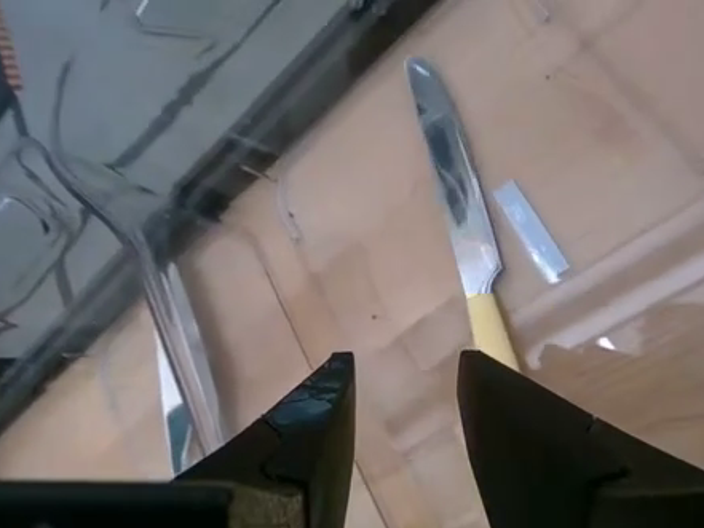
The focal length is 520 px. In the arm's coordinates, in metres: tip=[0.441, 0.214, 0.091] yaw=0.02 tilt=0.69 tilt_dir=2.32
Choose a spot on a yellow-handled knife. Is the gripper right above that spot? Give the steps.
Yellow-handled knife: pixel (471, 233)
Where the gripper would land: (508, 376)
Offset right in the image: about -0.012 m
Offset up in the image: about 0.055 m
Image right, in the arm's axes = (cos(yaw), sin(yaw)) = (cos(0.02), sin(0.02)) = (1.000, 0.020)
Image up, in the arm's axes = (-sin(yaw), cos(yaw)) = (-0.020, 1.000)
Move = offset right * image right + offset up * image up = -0.012 * (1.000, 0.020) + 0.055 * (-0.020, 1.000) = (-0.013, 0.055) m
New position = tip + move = (0.441, 0.214) + (-0.013, 0.055) = (0.428, 0.269) m
Length of the move = sqrt((-0.013)^2 + 0.055^2) = 0.057 m
Lined up (within 0.02 m)? 0.057 >= 0.02, so no
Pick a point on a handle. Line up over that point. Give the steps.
Handle: pixel (489, 329)
Where the gripper would land: (508, 376)
Offset right in the image: about -0.006 m
Offset up in the image: about 0.017 m
Image right, in the arm's axes = (cos(yaw), sin(yaw)) = (cos(0.02), sin(0.02)) = (1.000, 0.020)
Image up, in the arm's axes = (-sin(yaw), cos(yaw)) = (-0.020, 1.000)
Move = offset right * image right + offset up * image up = -0.006 * (1.000, 0.020) + 0.017 * (-0.020, 1.000) = (-0.006, 0.017) m
New position = tip + move = (0.441, 0.214) + (-0.006, 0.017) = (0.435, 0.231) m
Length of the move = sqrt((-0.006)^2 + 0.017^2) = 0.018 m
Already lined up (within 0.02 m)? 0.018 < 0.02, so yes
